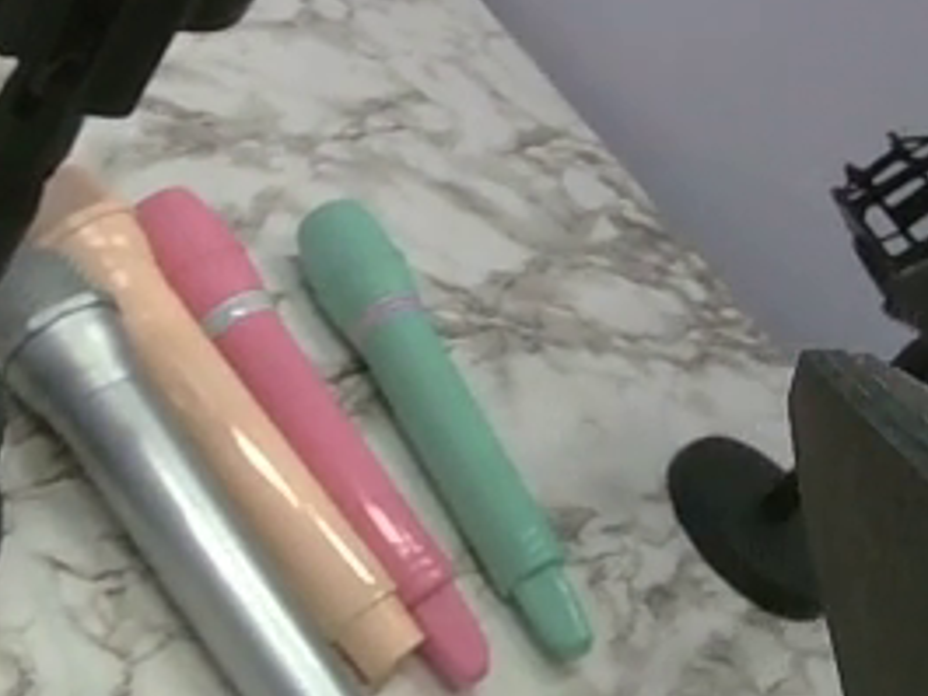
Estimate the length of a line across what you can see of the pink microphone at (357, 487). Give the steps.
Real size ≈ 23.4 cm
Edge pixels: (158, 194), (484, 674)
Apparent size = √((484 - 158)² + (674 - 194)²) = 580 px
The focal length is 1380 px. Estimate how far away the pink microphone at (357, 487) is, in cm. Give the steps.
Distance = focal length × real size / apparent size = 1380 × 23.4 / 580 = 55.7 cm
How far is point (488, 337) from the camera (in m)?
0.720
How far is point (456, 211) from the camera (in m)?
0.802
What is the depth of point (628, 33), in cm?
104.3
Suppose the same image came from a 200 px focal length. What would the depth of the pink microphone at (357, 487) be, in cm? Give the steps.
Distance = focal length × real size / apparent size = 200 × 23.4 / 580 = 8.1 cm
